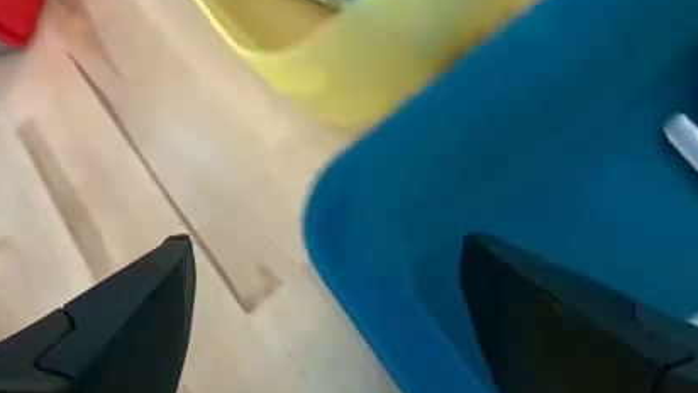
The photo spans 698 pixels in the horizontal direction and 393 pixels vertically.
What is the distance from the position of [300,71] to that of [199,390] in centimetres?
11.6

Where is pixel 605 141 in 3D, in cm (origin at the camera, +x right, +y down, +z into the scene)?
(7.8, -1.7, 17.8)

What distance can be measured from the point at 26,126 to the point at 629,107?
25.5cm

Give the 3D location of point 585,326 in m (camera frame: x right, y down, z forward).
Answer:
(0.032, 0.018, 0.080)

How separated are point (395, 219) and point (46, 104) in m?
0.191

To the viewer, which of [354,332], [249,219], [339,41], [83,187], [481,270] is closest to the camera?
[481,270]

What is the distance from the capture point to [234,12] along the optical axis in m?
0.236

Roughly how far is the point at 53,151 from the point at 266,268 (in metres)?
0.126

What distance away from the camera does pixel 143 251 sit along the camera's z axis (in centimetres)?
21.2

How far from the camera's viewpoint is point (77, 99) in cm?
24.9

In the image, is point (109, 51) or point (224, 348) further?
point (109, 51)

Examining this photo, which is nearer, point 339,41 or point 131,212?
point 339,41

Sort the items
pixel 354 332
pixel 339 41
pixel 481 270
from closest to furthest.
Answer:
1. pixel 481 270
2. pixel 339 41
3. pixel 354 332

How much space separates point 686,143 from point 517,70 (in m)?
0.063

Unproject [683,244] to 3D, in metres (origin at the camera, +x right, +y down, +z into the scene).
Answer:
(0.092, 0.013, 0.164)

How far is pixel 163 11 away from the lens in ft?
0.825

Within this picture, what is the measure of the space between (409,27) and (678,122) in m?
0.083

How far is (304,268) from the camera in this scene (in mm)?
193

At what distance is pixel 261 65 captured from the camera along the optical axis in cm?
14.8

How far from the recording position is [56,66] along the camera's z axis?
0.854 feet

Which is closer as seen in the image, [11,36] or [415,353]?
[415,353]

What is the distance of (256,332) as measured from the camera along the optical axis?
0.190m

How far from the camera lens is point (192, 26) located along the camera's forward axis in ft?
0.797
